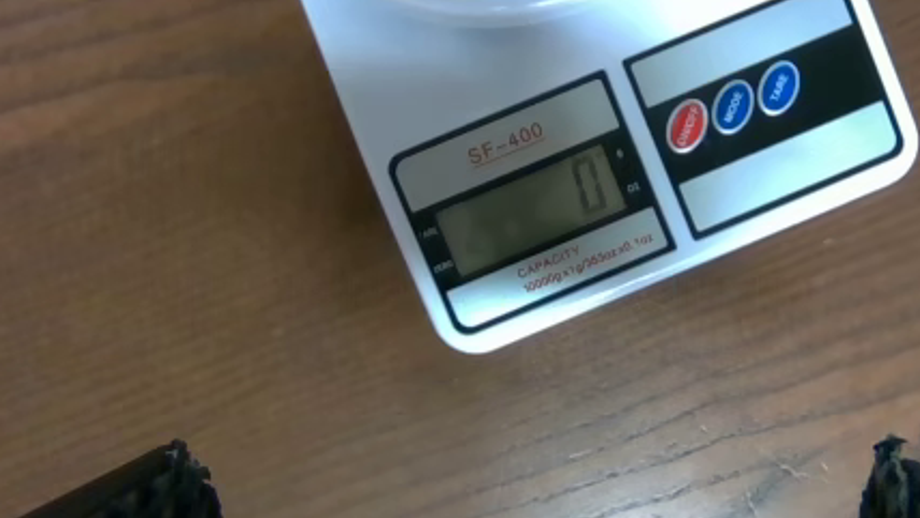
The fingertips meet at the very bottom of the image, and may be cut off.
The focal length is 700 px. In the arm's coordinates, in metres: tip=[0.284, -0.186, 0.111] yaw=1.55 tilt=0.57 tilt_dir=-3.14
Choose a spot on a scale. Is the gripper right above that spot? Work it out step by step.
Scale: at (624, 110)
Where the gripper would land: (544, 405)
Gap right in the image ≈ 0.022 m
Gap up in the image ≈ 0.084 m
Image right, in the arm's axes = (cos(yaw), sin(yaw)) = (cos(1.55), sin(1.55)) = (0.021, 1.000)
Image up, in the arm's axes = (-sin(yaw), cos(yaw)) = (-1.000, 0.021)
Move = gap right * image right + gap up * image up = 0.022 * (0.021, 1.000) + 0.084 * (-1.000, 0.021) = (-0.084, 0.024) m
Target = tip + move = (0.284, -0.186) + (-0.084, 0.024) = (0.200, -0.162) m
Length of the move = sqrt((-0.084)^2 + 0.024^2) = 0.087 m
Lined up (within 0.02 m)? 0.087 >= 0.02, so no
